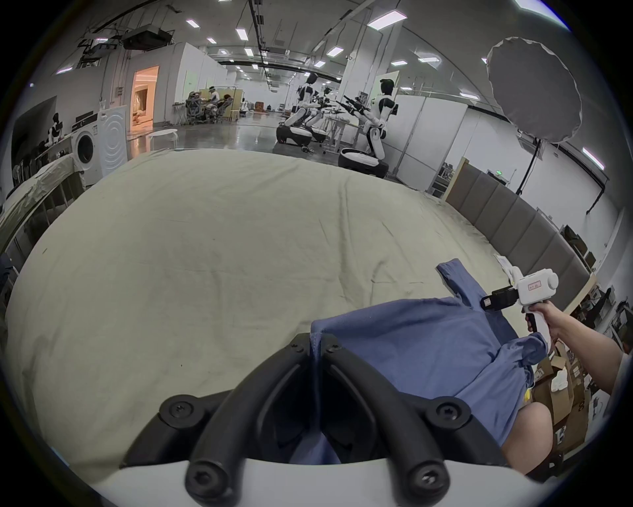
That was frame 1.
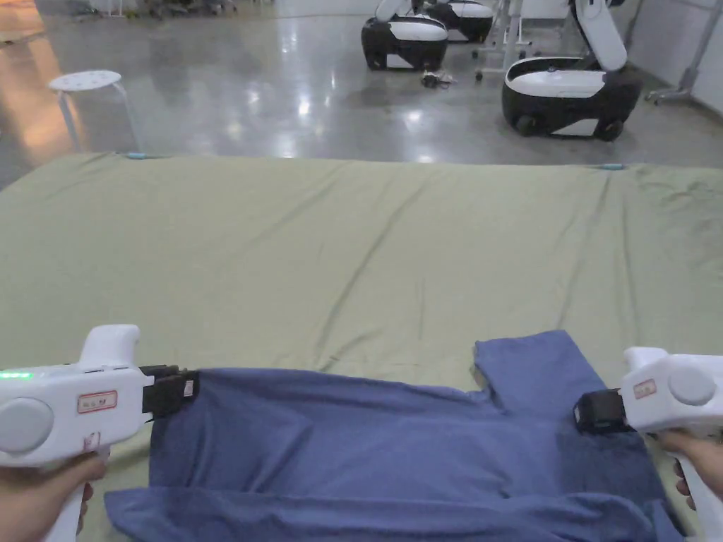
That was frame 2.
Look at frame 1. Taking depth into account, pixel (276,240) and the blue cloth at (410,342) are 0.268 metres apart.
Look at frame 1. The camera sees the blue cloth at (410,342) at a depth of 0.198 metres.
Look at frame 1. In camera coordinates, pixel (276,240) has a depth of 0.332 metres.
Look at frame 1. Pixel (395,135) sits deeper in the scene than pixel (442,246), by 2.634 metres.
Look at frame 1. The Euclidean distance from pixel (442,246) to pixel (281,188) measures 0.537 metres.
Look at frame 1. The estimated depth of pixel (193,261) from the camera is 0.247 metres.
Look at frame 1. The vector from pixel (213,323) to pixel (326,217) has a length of 0.340 metres.
